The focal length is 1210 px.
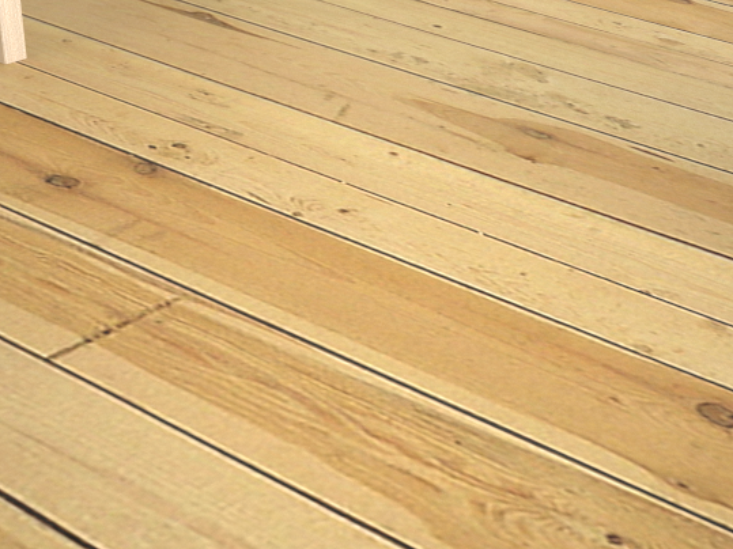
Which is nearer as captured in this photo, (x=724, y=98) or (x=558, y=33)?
(x=724, y=98)

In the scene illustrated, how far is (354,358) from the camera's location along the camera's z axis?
76cm

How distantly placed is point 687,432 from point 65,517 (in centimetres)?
35

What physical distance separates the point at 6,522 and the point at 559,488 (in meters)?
0.29

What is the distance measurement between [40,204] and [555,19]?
731 millimetres

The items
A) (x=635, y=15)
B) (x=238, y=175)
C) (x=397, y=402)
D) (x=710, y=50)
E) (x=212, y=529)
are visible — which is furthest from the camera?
(x=635, y=15)

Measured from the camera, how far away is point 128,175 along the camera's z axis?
964mm

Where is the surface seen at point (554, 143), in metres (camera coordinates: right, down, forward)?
(0.17, -0.12, 1.08)

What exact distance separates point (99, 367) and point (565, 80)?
0.67 metres

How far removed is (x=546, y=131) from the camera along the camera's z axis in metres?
1.11

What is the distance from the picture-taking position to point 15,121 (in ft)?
3.42

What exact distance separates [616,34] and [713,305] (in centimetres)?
61

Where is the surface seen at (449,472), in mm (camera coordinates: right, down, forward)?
(46, 109, 669)

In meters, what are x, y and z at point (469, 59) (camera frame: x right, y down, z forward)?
(0.11, -0.23, 1.27)

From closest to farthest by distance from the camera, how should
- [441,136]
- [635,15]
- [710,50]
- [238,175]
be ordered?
[238,175], [441,136], [710,50], [635,15]

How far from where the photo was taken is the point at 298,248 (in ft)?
2.89

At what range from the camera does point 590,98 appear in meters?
1.19

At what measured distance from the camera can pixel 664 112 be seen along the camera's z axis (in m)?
1.17

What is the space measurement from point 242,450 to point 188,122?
0.46m

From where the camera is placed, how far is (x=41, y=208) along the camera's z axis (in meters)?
0.91

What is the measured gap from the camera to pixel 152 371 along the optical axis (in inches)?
28.9

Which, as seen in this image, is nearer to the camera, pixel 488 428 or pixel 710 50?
pixel 488 428

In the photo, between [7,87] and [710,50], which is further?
[710,50]
